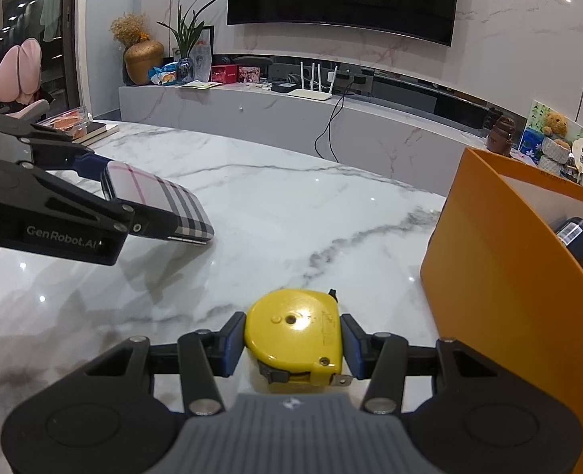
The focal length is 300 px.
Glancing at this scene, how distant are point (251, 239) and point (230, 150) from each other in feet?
0.735

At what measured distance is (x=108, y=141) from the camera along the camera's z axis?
0.479 meters

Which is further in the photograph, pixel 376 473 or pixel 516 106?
pixel 516 106

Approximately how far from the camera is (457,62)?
1049mm

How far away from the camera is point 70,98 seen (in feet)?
5.869

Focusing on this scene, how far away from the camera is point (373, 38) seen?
3.890 feet

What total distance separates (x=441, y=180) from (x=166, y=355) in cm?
129.8

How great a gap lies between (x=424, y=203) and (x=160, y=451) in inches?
14.51

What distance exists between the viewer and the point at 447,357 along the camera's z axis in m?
0.074

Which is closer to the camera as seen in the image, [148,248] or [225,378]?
[225,378]

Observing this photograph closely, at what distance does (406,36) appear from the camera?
43.43 inches

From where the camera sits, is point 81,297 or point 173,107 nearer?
point 81,297

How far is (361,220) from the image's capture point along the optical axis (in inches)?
11.83

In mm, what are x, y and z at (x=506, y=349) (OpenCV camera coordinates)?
(117, 60, 123)

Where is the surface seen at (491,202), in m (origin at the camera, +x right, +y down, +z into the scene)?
(0.122, -0.023, 0.152)

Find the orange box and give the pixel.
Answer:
(497, 267)

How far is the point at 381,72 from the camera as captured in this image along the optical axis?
4.201ft

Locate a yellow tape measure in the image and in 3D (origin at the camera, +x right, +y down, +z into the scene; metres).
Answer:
(295,335), at (0.001, 0.042, 0.122)

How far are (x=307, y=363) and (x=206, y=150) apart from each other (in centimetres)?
39.1
